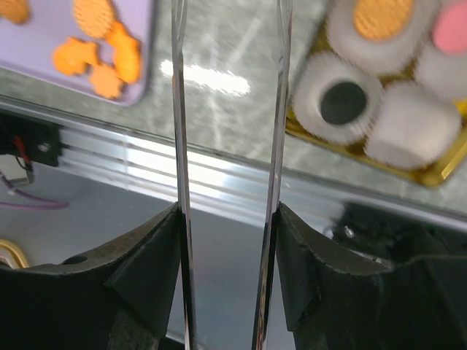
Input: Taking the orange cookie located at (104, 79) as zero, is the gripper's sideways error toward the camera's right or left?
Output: right
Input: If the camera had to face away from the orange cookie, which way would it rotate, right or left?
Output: right
